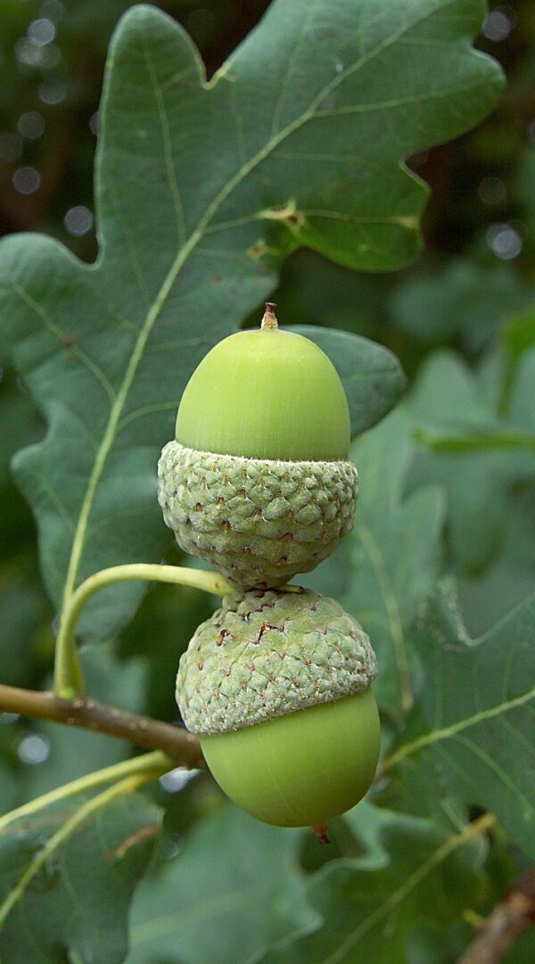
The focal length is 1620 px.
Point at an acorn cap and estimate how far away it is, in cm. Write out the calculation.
Location: (270, 660)
Opposite edges: (176, 689), (365, 634)
Span in pixels = √((365 - 176)² + (689 - 634)²) = 197 px
Real span ≈ 1.8 cm
Distance from the camera = focal length · real span / span in pixels = 1620 · 1.8 / 197 = 14.8 cm
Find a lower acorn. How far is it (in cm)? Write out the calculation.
Location: (283, 705)
Opposite edges: (251, 591), (321, 834)
Span in pixels = √((321 - 251)² + (834 - 591)²) = 253 px
Real span ≈ 2.3 cm
Distance from the camera = focal length · real span / span in pixels = 1620 · 2.3 / 253 = 14.7 cm
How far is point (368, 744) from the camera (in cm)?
14.8
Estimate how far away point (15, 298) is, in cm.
18.7
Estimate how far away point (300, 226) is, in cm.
18.7
